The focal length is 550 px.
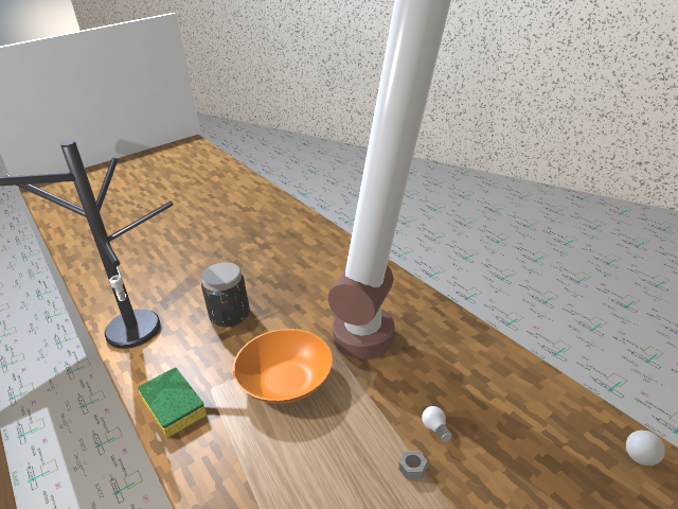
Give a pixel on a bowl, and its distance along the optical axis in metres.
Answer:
(282, 366), 0.910 metres

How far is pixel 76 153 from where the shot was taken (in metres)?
0.818

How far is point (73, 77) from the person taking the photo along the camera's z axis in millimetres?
1568

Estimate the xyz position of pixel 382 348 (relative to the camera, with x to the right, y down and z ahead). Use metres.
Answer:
(0.071, 0.154, 0.916)

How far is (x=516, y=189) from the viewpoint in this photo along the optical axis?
284.2cm

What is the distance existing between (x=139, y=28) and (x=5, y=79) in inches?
15.72

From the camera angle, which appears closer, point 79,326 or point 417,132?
point 417,132

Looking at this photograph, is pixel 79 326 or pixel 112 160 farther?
pixel 79 326

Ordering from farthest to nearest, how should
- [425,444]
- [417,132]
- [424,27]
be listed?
[425,444] → [417,132] → [424,27]

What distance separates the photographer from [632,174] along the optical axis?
2.601m

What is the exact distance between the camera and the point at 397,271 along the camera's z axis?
3.678 feet

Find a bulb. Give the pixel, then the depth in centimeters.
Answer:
[436,422], 77.3 centimeters

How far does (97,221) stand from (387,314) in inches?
19.85

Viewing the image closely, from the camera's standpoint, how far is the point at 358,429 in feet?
2.625

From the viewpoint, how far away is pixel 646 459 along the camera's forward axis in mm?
711

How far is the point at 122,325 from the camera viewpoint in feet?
3.316

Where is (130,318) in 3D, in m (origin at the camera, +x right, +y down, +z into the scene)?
(-0.379, 0.117, 0.989)

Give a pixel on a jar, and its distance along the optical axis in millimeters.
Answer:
(225,294), 964 millimeters

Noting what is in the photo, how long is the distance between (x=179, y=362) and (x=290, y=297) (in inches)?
9.68

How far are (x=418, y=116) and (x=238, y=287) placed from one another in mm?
458

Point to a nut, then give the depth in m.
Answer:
(412,471), 0.720 m
